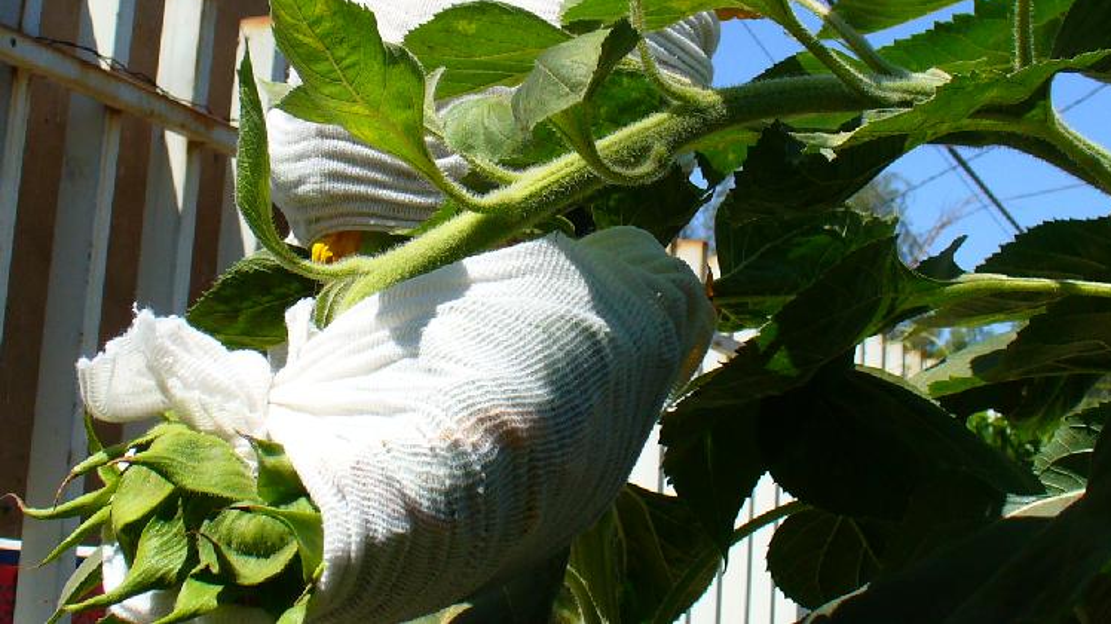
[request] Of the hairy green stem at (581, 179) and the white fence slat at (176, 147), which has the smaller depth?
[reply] The hairy green stem is the nearer one.
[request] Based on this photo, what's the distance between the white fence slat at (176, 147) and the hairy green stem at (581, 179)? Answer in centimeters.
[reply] About 249.6 centimeters, straight-line.
